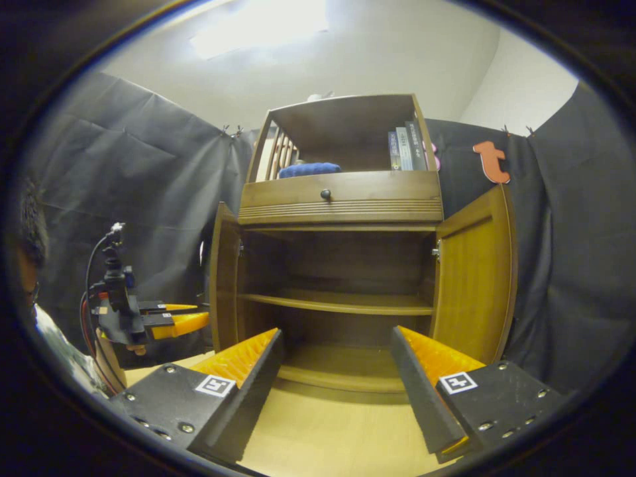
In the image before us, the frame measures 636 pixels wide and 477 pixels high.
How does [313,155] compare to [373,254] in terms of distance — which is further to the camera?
[313,155]

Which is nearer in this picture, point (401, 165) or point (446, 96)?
point (401, 165)

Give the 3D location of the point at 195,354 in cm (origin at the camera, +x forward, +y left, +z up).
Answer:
(69.9, 56.6, -57.6)

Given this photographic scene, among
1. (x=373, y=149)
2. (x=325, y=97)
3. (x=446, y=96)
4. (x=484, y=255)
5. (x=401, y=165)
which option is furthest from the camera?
(x=446, y=96)

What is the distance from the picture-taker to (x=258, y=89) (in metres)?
1.51

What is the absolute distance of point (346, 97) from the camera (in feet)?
2.15

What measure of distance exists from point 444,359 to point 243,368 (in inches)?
4.31

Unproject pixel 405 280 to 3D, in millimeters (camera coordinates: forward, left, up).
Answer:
(795, -352, -194)

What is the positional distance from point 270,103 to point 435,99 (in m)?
1.79

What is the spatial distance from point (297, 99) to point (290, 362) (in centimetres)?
245.1

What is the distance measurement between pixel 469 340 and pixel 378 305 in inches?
12.48

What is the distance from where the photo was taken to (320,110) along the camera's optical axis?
0.74 meters

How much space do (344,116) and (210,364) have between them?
0.97 meters

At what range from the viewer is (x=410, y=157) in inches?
23.30

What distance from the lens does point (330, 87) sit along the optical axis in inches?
64.16

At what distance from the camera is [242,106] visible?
5.335ft

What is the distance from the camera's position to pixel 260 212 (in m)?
0.58

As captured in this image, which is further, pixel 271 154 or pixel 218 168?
pixel 218 168

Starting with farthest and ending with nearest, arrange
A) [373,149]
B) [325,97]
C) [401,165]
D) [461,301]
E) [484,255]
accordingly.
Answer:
[373,149], [325,97], [401,165], [461,301], [484,255]

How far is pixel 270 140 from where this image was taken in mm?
845

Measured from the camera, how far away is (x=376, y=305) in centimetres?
53.7

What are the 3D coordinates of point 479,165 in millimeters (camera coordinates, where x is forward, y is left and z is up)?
(774, -788, 421)

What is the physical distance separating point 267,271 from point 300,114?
752 mm
